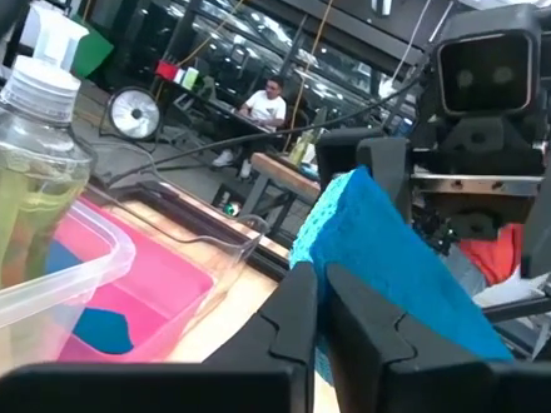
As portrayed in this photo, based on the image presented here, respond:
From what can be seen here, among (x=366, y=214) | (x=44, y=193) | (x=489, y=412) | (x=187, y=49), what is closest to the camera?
(x=489, y=412)

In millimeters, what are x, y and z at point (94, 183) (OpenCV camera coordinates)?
(-268, -34, 604)

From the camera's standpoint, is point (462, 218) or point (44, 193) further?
point (462, 218)

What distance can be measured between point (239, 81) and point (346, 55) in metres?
1.198

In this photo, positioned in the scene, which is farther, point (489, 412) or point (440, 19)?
point (440, 19)

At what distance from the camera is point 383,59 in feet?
14.127

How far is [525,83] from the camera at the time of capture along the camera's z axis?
8.60 inches

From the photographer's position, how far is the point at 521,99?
22.2cm

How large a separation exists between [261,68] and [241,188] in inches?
93.93

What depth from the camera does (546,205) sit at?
0.176m

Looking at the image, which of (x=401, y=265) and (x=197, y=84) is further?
(x=197, y=84)

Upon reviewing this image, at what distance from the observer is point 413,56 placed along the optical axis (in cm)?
421.7

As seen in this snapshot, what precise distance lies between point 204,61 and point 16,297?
15.762ft

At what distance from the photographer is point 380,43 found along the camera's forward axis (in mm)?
4292

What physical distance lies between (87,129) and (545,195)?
4.205 metres

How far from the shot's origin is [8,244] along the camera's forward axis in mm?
192

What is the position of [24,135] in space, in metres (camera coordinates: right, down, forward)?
(-0.106, -0.030, 0.172)

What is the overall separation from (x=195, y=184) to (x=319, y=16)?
230.5 centimetres

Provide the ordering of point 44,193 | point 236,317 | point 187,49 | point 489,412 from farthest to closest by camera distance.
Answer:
point 187,49 > point 236,317 > point 44,193 > point 489,412

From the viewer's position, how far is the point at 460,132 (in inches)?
9.19

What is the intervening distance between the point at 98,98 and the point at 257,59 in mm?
1972

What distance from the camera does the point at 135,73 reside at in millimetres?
4906

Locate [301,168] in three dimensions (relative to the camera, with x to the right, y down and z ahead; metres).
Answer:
(0.133, -0.197, 2.107)
